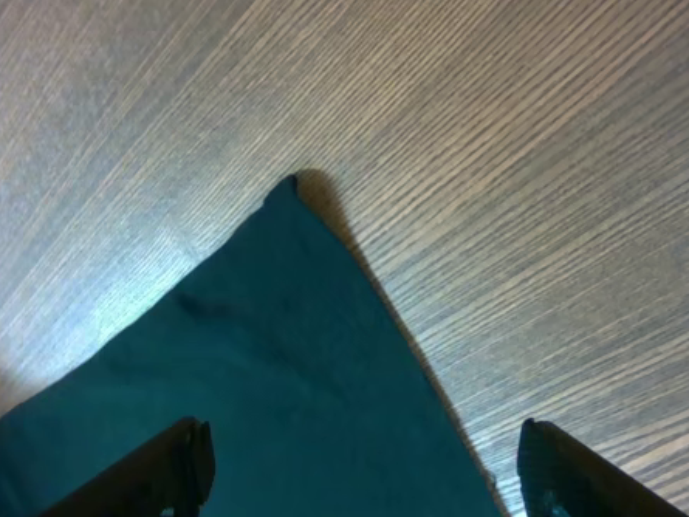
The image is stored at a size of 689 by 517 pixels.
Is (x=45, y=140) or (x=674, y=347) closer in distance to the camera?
(x=674, y=347)

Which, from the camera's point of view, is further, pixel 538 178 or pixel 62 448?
pixel 62 448

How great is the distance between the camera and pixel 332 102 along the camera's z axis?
228 mm

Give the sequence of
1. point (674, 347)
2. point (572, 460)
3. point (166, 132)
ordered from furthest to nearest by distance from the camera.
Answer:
point (166, 132), point (674, 347), point (572, 460)

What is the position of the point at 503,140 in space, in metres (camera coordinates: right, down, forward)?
(0.064, -0.047, 0.198)

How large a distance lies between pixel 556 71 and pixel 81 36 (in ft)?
0.842

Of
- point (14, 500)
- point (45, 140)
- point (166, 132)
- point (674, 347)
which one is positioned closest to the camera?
point (674, 347)

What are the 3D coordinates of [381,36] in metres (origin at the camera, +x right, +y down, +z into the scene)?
(0.016, -0.095, 0.214)

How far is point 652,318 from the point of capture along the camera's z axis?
0.184 meters

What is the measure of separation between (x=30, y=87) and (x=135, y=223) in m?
0.114

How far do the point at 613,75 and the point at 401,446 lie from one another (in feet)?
0.598

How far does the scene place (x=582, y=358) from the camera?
19.7cm

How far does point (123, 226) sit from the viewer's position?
296 mm

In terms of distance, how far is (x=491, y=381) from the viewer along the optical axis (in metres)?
0.215

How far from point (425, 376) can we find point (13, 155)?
0.294 meters

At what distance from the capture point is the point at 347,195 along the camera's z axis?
23.1 cm

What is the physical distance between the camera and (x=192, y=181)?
0.269 meters

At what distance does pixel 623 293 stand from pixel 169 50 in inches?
9.59

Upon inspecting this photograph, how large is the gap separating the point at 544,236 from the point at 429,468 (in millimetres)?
120

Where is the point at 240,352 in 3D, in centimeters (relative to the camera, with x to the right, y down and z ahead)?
(-5.5, 5.0, 27.2)

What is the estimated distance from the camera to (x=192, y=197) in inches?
10.66

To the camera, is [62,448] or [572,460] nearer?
[572,460]

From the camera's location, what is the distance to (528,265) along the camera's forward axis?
20.1 centimetres
